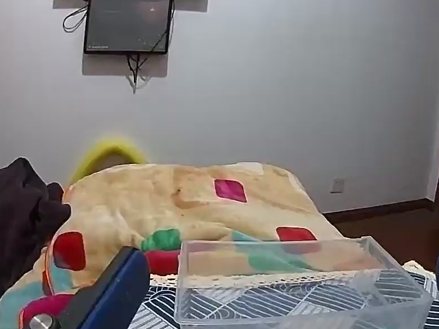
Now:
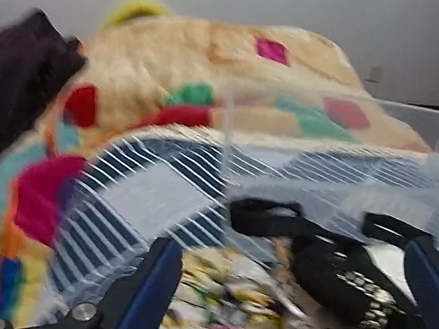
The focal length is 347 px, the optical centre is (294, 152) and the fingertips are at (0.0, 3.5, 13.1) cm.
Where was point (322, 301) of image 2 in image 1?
out of view
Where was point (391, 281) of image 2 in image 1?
out of view
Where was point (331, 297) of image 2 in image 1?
out of view
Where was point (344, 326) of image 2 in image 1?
out of view
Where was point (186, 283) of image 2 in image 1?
out of view
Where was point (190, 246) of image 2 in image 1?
out of view
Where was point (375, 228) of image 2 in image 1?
out of view
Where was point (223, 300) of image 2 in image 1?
out of view
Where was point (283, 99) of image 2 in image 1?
[239, 236]
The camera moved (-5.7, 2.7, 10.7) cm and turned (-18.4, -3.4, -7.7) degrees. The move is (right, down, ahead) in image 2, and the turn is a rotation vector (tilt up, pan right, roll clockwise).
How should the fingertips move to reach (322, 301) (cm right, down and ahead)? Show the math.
In image 1: out of view, so can't triangulate
Depth by eye ≈ 13.4 cm
Right of the camera ≈ 1.2 cm
Down from the camera ≈ 6.2 cm
Offset = (right, down, depth) − fingertips = (1.2, 6.2, 13.4) − (0.0, 3.5, 13.1) = (1.2, 2.7, 0.3) cm
Between the fingers? no
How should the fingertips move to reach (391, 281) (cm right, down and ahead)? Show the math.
In image 1: out of view, so can't triangulate
Depth by eye ≈ 14.0 cm
Right of the camera ≈ 4.3 cm
Down from the camera ≈ 5.7 cm
Offset = (right, down, depth) − fingertips = (4.3, 5.7, 14.0) − (0.0, 3.5, 13.1) = (4.3, 2.2, 0.9) cm
Between the fingers? no
